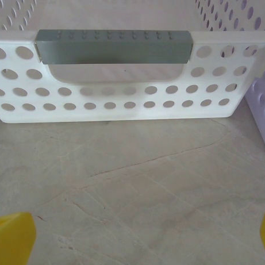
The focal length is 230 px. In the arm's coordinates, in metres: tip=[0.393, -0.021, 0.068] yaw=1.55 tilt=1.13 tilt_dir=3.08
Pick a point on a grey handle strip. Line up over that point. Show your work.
Grey handle strip: pixel (113, 47)
Spot straight below the gripper: (141, 251)
Gap right in the picture ≈ -0.019 m
Gap up in the picture ≈ 0.078 m
Picture right, in the arm's axes = (cos(yaw), sin(yaw)) = (cos(1.55), sin(1.55)) = (0.021, 1.000)
Picture up, in the arm's axes = (-sin(yaw), cos(yaw)) = (-1.000, 0.021)
Move = gap right × picture right + gap up × picture up = -0.019 × (0.021, 1.000) + 0.078 × (-1.000, 0.021) = (-0.078, -0.017) m
New position = tip + move = (0.393, -0.021) + (-0.078, -0.017) = (0.315, -0.038) m
Distance to move = √((-0.078)² + (-0.017)²) = 0.080 m
Lined up already (within 0.02 m)? 0.080 ≥ 0.02, so no
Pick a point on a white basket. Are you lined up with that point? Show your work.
White basket: pixel (137, 103)
Spot straight below the gripper: (141, 251)
Gap right in the picture ≈ -0.004 m
Gap up in the picture ≈ 0.095 m
Picture right, in the arm's axes = (cos(yaw), sin(yaw)) = (cos(1.55), sin(1.55)) = (0.021, 1.000)
Picture up, in the arm's axes = (-sin(yaw), cos(yaw)) = (-1.000, 0.021)
Move = gap right × picture right + gap up × picture up = -0.004 × (0.021, 1.000) + 0.095 × (-1.000, 0.021) = (-0.095, -0.002) m
New position = tip + move = (0.393, -0.021) + (-0.095, -0.002) = (0.298, -0.023) m
Distance to move = √((-0.095)² + (-0.002)²) = 0.095 m
Lined up (within 0.02 m)? 0.095 ≥ 0.02, so no
